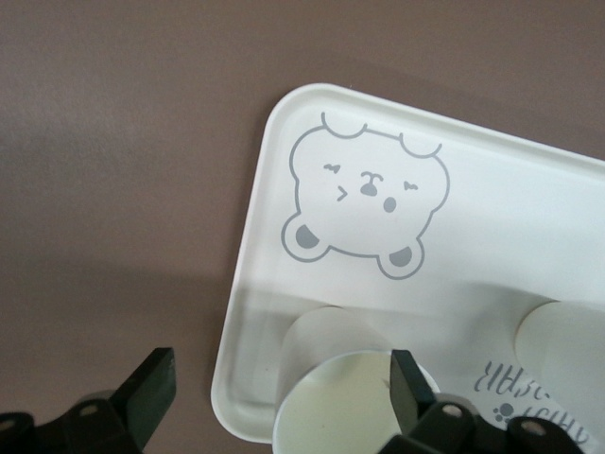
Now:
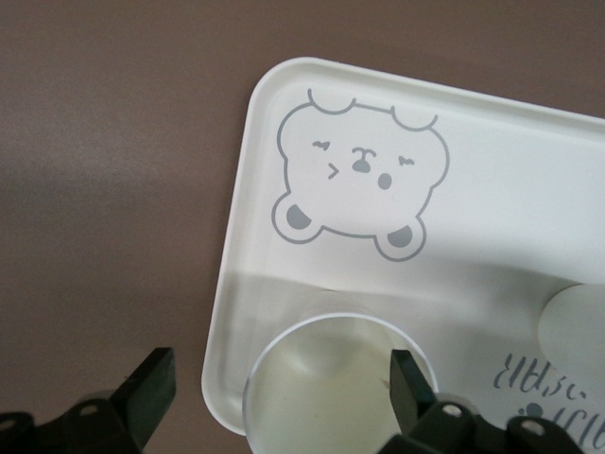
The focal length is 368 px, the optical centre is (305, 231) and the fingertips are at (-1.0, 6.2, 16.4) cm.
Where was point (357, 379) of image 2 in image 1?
[359, 390]
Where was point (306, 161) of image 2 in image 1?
[317, 183]
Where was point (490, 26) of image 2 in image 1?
[492, 60]
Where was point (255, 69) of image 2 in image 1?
[270, 88]
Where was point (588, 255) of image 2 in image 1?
[564, 275]
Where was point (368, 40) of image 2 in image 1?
[380, 66]
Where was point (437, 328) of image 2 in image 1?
[428, 340]
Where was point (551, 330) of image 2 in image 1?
[528, 341]
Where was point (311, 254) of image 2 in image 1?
[317, 272]
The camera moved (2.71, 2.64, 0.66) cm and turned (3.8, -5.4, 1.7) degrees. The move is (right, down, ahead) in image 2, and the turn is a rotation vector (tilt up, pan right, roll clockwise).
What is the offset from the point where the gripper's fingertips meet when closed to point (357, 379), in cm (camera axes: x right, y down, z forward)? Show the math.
In image 1: (359, 390)
Lens distortion: small
Corrected for the turn = (359, 390) rotated by (-3.8, 5.4, -1.7) degrees = (403, 421)
Parallax in x = 403 - 357 = 46 px
Pixels from centre = 403 - 305 = 98 px
Depth = (focal length * move right - pixels from centre * move ahead) / parallax = (368 * 2.71 - 98 * 0.66) / 46 = (997.28 - 64.68) / 46 = 932.6 / 46 = 20.3 cm
Right of the camera = (x - centre x) * depth / focal length = (357 - 305) * 20.3 / 368 = 2.9 cm
Down from the camera = (y - centre y) * depth / focal length = (379 - 231) * 20.3 / 368 = 8.2 cm
Offset = (right, down, depth) - fingertips = (2.9, 8.2, 20.3) - (-1.0, 6.2, 16.4) = (3.9, 2.0, 3.9) cm
If I closed now, would that point be between the fingertips? no
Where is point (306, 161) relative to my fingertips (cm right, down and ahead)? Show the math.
In image 1: (317, 183)
Lens distortion: small
Corrected for the turn = (317, 183) rotated by (-3.8, 5.4, -1.7) degrees = (351, 207)
Parallax in y = 207 - 161 = 46 px
Pixels from centre = 207 - 231 = -24 px
Depth = (focal length * move down - pixels from centre * move ahead) / parallax = (368 * 2.64 - (-24) * 0.66) / 46 = (971.52 - (-15.84)) / 46 = 987.36 / 46 = 21.5 cm
Right of the camera = (x - centre x) * depth / focal length = (306 - 305) * 21.5 / 368 = 0.1 cm
Down from the camera = (y - centre y) * depth / focal length = (161 - 231) * 21.5 / 368 = -4.1 cm
Offset = (right, down, depth) - fingertips = (0.1, -4.1, 21.5) - (-1.0, 6.2, 16.4) = (1.1, -10.3, 5.1) cm
If I closed now, would that point be between the fingertips? no
